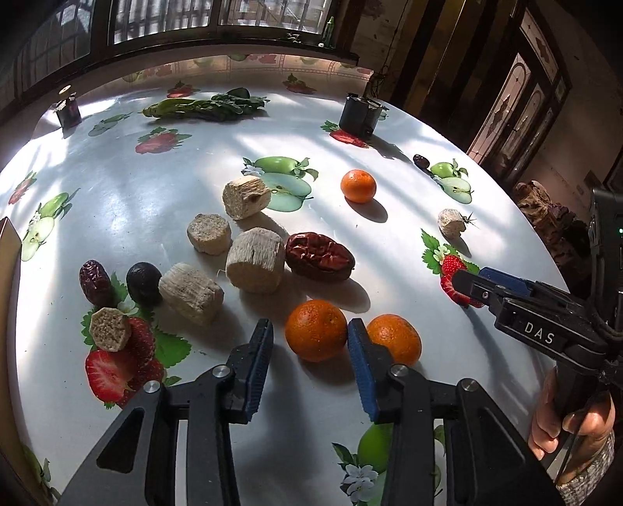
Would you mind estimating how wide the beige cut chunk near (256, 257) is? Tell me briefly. About 32 mm, judging by the image.
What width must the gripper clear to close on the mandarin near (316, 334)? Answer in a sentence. I'd say 32 mm.
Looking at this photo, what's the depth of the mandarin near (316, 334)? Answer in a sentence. I'd estimate 111 mm.
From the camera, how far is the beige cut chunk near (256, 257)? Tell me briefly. About 122 mm from the camera.
